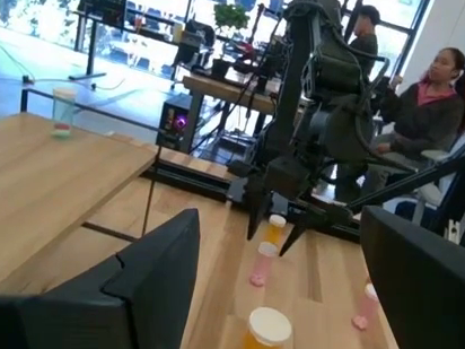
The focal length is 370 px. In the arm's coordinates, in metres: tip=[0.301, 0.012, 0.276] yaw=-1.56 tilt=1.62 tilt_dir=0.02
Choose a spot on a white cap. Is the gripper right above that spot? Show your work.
White cap: at (269, 324)
Where the gripper would land: below the image
Offset right in the image: about 0.077 m
Offset up in the image: about 0.213 m
Image right, in the arm's axes = (cos(yaw), sin(yaw)) = (cos(-1.56), sin(-1.56)) = (0.011, -1.000)
Image up, in the arm's axes = (-sin(yaw), cos(yaw)) = (1.000, 0.011)
Move = offset right * image right + offset up * image up = 0.077 * (0.011, -1.000) + 0.213 * (1.000, 0.011) = (0.214, -0.075) m
New position = tip + move = (0.301, 0.012) + (0.214, -0.075) = (0.515, -0.063) m
Length of the move = sqrt(0.214^2 + (-0.075)^2) = 0.227 m
Lined up (within 0.02 m)? 0.227 >= 0.02, so no
